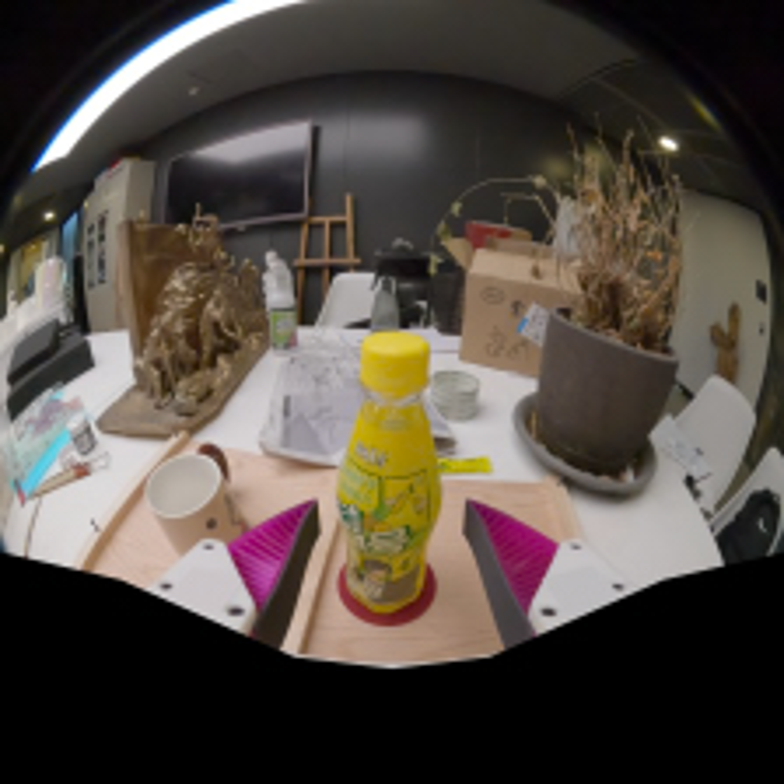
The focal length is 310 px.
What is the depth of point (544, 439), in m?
0.415
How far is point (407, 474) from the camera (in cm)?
14.4
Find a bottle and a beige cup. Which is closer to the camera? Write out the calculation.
Bottle: at (386, 477), depth ≈ 14.4 cm
Beige cup: at (190, 495), depth ≈ 25.5 cm
Compare the depths: 14.4 < 25.5
Closer to the camera: bottle
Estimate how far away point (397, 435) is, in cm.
14.0
